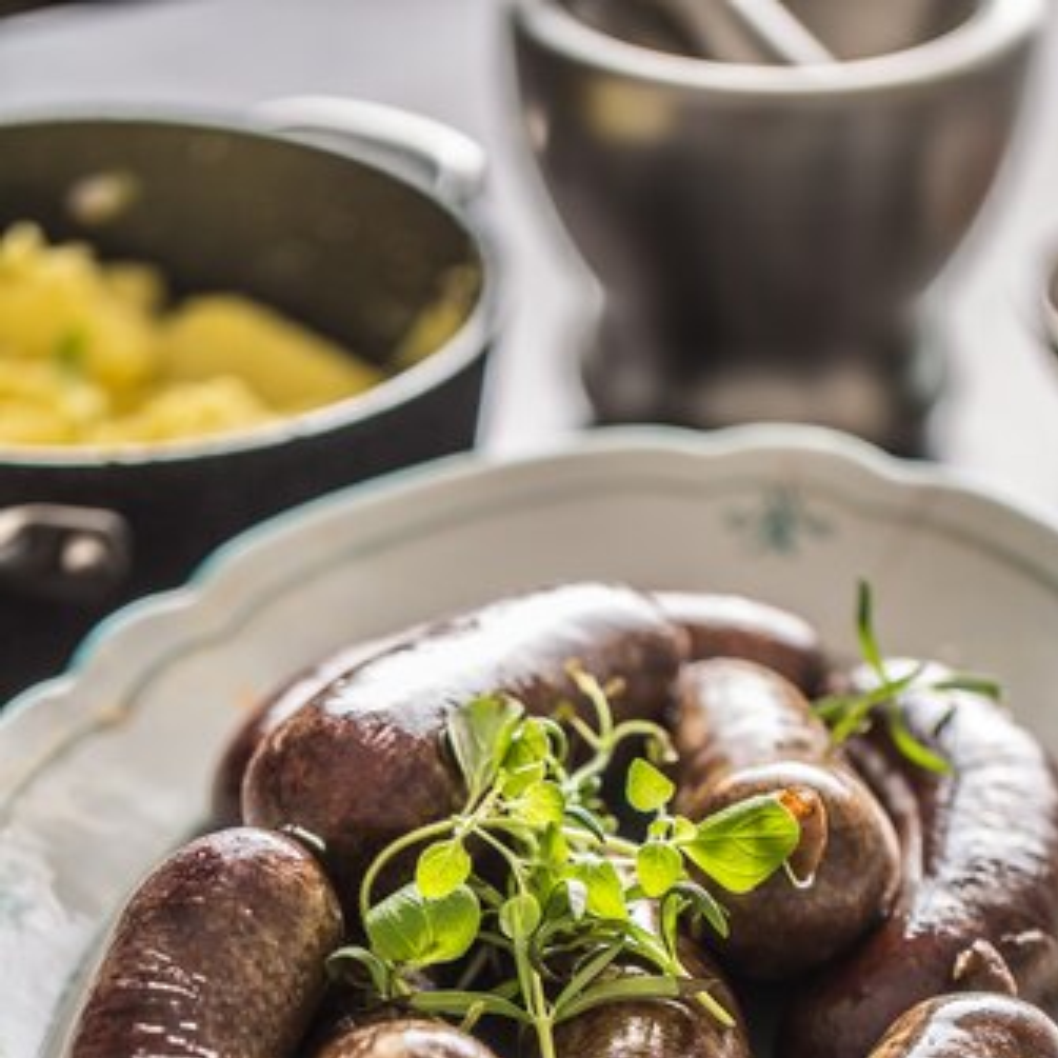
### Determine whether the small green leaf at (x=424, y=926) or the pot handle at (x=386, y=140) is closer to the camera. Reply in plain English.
The nearer one is the small green leaf.

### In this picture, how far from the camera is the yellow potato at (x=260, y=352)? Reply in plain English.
It's 122 cm away.

